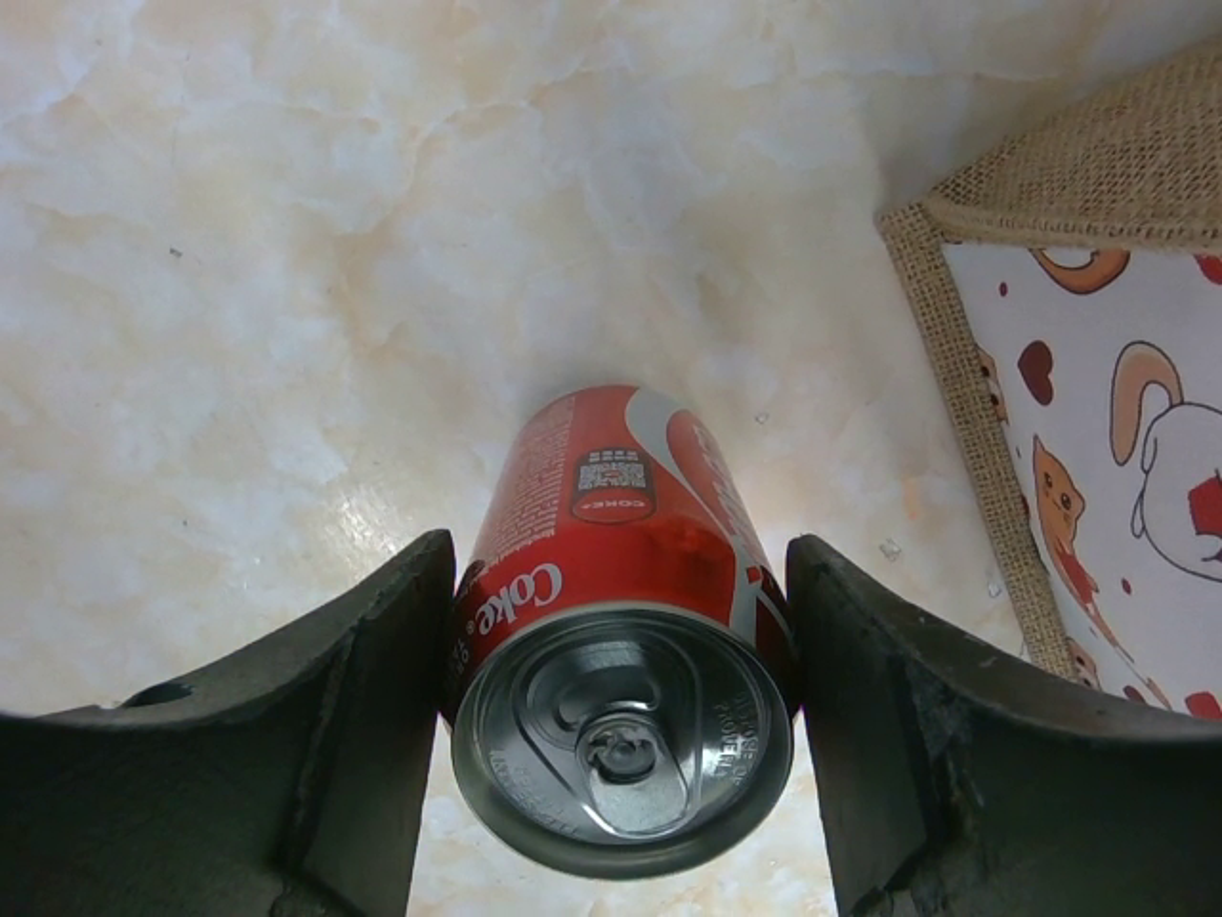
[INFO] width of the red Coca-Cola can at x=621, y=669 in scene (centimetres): 5.7
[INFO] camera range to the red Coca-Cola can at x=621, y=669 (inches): 4.4
